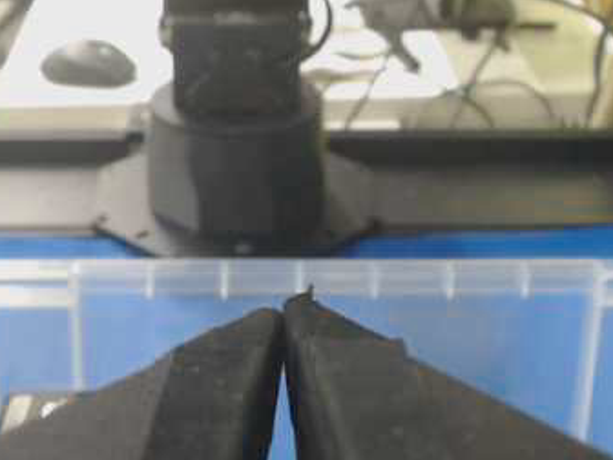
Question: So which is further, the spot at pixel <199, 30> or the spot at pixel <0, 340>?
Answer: The spot at pixel <199, 30>

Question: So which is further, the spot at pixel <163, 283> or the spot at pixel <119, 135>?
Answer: The spot at pixel <119, 135>

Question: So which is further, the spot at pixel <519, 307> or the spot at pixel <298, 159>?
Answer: The spot at pixel <298, 159>

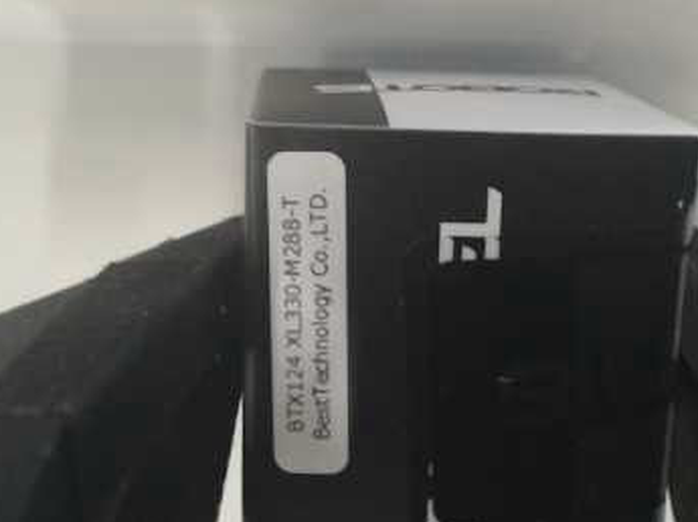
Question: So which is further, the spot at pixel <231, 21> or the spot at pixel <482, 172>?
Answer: The spot at pixel <231, 21>

